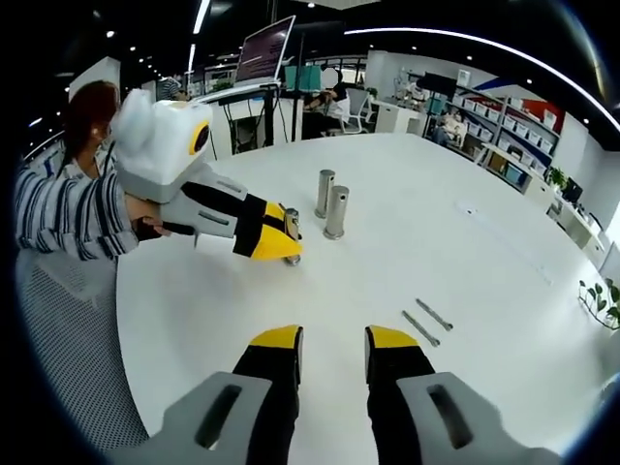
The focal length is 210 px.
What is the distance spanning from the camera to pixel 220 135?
4.913ft

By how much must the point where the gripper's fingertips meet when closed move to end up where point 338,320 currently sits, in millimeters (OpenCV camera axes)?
(10, 12, 47)

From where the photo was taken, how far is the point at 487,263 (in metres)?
0.239

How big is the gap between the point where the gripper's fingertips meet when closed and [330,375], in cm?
4.7

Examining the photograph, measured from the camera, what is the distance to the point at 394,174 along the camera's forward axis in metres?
0.427

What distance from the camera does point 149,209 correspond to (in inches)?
4.42

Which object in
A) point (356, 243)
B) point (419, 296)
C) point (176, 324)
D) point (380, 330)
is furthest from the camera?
point (356, 243)

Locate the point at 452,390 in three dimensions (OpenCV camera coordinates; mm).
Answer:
(41, 49, 41)

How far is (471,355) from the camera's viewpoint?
0.139 metres

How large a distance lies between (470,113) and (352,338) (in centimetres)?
543.1

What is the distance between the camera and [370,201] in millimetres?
325

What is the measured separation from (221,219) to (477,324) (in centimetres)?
27.6

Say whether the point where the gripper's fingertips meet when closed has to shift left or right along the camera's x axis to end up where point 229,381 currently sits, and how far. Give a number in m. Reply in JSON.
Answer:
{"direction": "left", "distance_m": 0.038}

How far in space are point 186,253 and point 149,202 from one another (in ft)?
0.382

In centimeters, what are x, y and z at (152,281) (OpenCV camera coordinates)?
(-19.8, 5.1, 17.3)

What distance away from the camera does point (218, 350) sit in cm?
13.8

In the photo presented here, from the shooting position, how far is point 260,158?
0.434 metres

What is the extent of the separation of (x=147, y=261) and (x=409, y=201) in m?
0.422

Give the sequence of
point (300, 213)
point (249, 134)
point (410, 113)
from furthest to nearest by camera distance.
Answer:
1. point (410, 113)
2. point (249, 134)
3. point (300, 213)

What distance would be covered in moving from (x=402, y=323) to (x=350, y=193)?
0.231 m

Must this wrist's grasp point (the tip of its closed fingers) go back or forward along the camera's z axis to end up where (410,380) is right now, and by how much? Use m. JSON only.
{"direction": "back", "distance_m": 0.071}

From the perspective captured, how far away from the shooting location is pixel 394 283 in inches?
8.18

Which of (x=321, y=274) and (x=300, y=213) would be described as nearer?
(x=321, y=274)

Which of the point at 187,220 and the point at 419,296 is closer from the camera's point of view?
the point at 187,220

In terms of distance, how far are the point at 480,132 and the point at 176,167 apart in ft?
17.454

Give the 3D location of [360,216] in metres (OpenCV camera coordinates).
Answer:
(0.055, -0.030, 0.293)

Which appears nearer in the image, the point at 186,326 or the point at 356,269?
the point at 186,326
